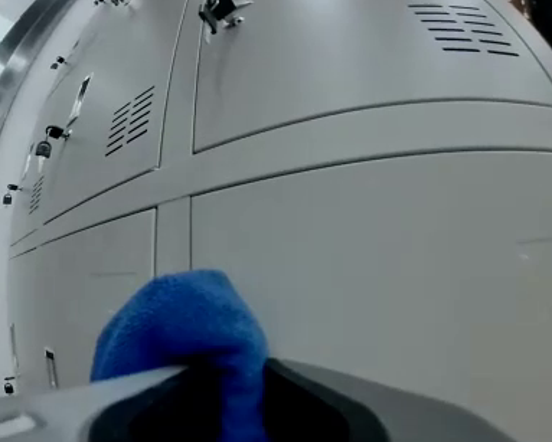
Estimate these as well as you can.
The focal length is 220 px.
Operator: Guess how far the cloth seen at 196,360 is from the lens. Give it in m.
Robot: around 0.075 m
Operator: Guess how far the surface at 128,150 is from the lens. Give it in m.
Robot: around 0.167 m
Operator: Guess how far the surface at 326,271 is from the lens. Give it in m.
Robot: around 0.100 m
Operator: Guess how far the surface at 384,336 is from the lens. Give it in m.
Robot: around 0.086 m
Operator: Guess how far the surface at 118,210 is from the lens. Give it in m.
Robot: around 0.154 m
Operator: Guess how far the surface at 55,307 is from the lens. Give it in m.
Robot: around 0.165 m
